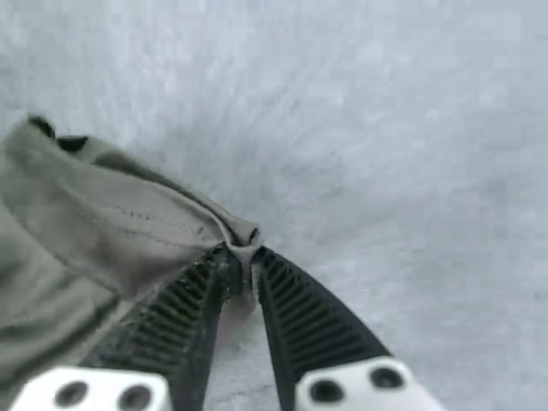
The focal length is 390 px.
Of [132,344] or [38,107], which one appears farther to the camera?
[38,107]

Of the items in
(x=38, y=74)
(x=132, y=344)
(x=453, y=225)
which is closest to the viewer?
(x=132, y=344)

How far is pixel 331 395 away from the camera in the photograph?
7.7cm

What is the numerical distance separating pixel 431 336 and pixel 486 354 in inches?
1.69

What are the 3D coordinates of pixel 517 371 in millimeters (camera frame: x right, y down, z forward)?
(169, 116, 264)

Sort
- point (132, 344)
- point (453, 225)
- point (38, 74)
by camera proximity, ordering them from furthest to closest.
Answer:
point (453, 225)
point (38, 74)
point (132, 344)

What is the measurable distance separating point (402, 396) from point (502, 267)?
0.214m

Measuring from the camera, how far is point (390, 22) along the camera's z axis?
0.218 meters

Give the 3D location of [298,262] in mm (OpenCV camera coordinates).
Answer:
(18, 38, 235)

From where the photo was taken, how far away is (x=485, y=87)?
229mm

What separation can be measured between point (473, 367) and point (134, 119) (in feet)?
0.869

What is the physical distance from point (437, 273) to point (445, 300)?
1.9cm

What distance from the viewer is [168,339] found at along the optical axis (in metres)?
0.089

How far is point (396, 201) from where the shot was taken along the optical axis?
23.5 cm

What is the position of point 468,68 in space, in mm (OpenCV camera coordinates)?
(115, -76, 226)

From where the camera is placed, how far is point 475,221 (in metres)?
0.241

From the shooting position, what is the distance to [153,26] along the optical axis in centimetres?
20.6

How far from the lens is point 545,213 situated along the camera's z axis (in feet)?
0.806

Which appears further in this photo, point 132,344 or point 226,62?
point 226,62

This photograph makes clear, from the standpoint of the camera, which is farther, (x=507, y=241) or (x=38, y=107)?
(x=507, y=241)

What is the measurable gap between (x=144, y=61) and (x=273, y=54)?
7.0 cm

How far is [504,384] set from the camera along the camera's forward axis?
0.867 feet

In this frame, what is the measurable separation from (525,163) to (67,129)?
26.7 cm
